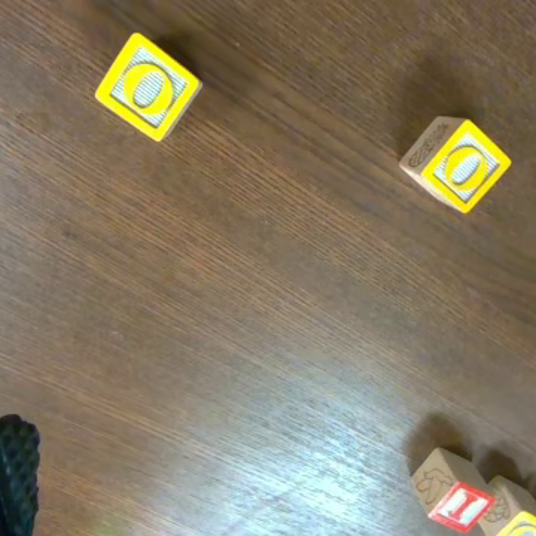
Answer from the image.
sideways move needed to align with the cube at pixel 456,163? No need to be exact.

For the cube at pixel 456,163: 0.08 m to the right.

If the end effector travels 0.22 m straight along where it's pointed, does it stop short of the cube at pixel 456,163? True or false?

false

